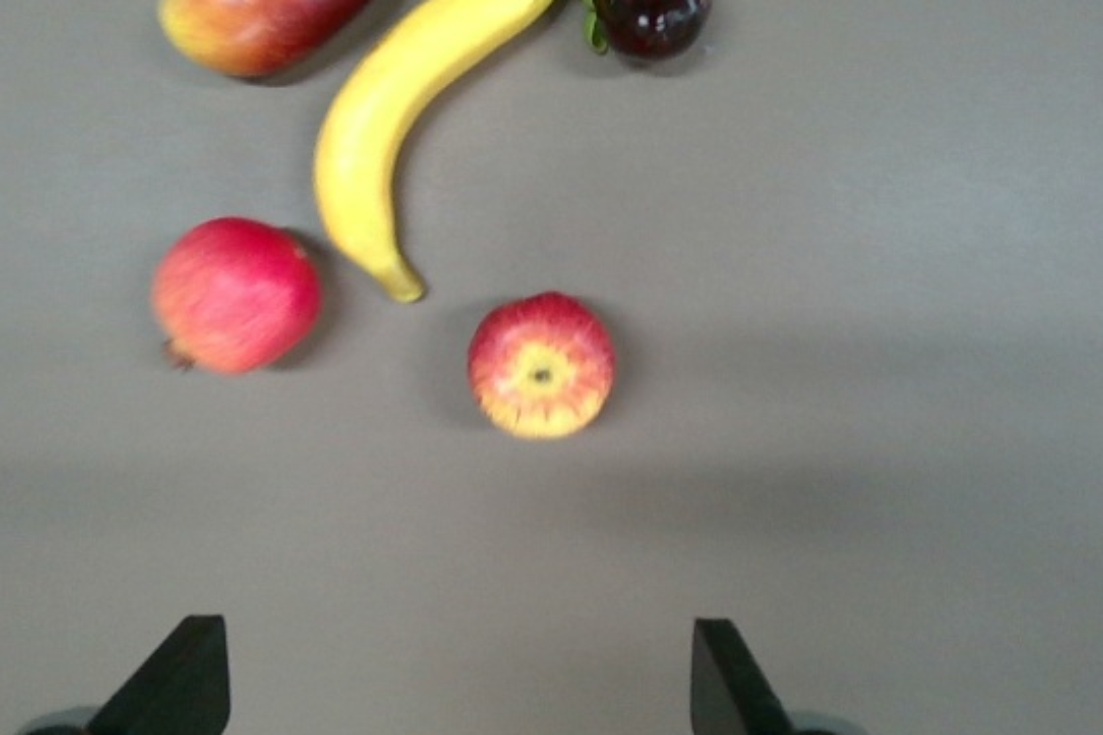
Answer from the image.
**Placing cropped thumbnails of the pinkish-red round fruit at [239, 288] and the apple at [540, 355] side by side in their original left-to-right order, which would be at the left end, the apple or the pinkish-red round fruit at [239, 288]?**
The pinkish-red round fruit

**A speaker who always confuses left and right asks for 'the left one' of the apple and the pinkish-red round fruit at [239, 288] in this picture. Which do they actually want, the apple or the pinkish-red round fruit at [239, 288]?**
The apple

